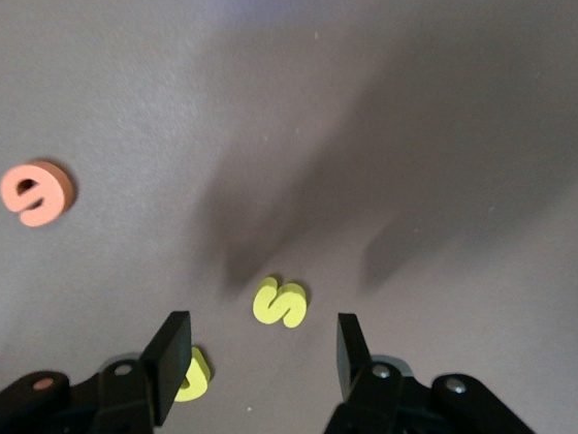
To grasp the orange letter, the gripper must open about 1.0 inches.
